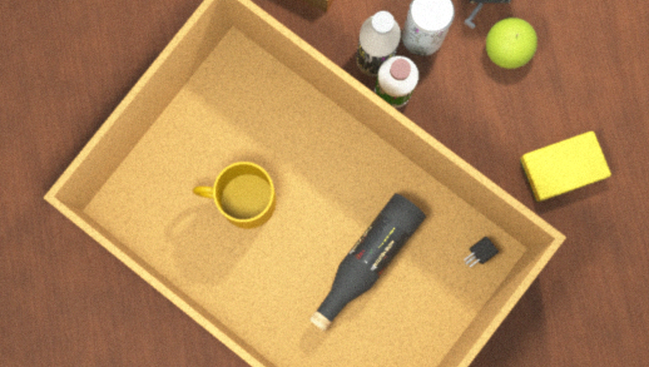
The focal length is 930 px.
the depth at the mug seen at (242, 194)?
1.45 m

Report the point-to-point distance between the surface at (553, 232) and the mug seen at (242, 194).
0.47 m

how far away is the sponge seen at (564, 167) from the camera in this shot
1.44 m

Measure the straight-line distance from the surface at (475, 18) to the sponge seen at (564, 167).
0.28 m

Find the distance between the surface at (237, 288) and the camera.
1.43 m

